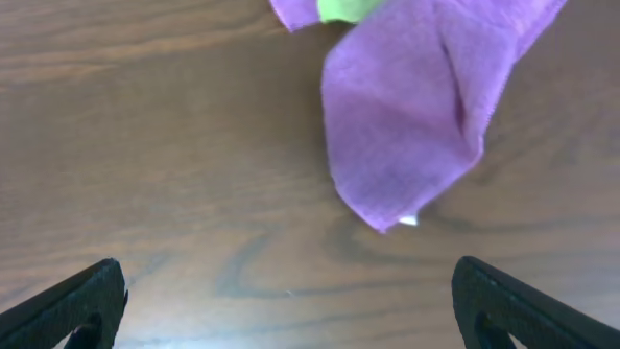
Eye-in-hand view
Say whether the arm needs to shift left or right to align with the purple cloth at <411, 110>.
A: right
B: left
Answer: A
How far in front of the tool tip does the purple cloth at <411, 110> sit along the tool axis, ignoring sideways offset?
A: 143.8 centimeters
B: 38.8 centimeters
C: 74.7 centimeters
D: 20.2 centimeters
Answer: D
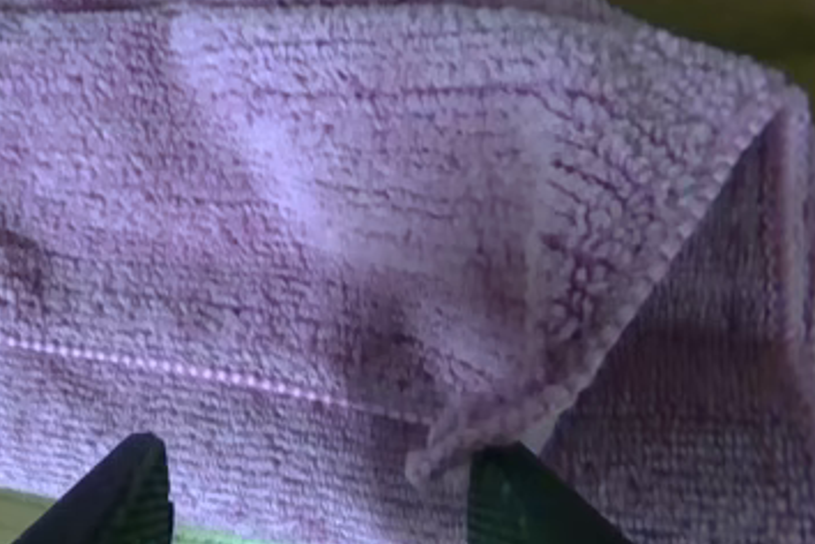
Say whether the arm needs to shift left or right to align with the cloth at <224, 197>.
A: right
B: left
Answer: B
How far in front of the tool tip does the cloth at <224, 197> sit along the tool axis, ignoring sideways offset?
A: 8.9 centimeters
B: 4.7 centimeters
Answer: B
